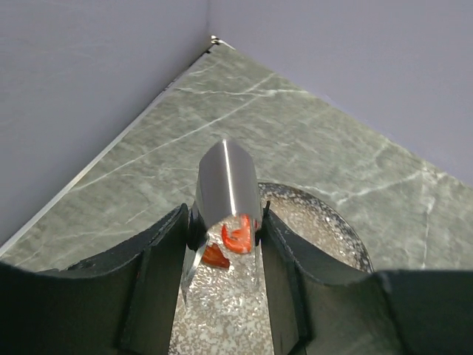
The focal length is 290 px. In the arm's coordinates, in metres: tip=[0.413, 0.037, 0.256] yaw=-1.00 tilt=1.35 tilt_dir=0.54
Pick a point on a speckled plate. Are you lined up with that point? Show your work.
Speckled plate: at (225, 321)
Spot straight below the gripper: (224, 213)
Error right in the picture ≈ 0.029 m
Error up in the picture ≈ -0.049 m
Picture right, in the arm's axes = (cos(yaw), sin(yaw)) = (cos(-1.00), sin(-1.00)) = (0.540, -0.841)
Picture up, in the arm's axes = (-sin(yaw), cos(yaw)) = (0.841, 0.540)
Move = error right * picture right + error up * picture up = 0.029 * (0.540, -0.841) + (-0.049) * (0.841, 0.540) = (-0.026, -0.051) m
Target = tip + move = (0.413, 0.037) + (-0.026, -0.051) = (0.387, -0.014) m
Length of the move = sqrt((-0.026)^2 + (-0.051)^2) = 0.057 m
Lined up (within 0.02 m)? 0.057 >= 0.02, so no
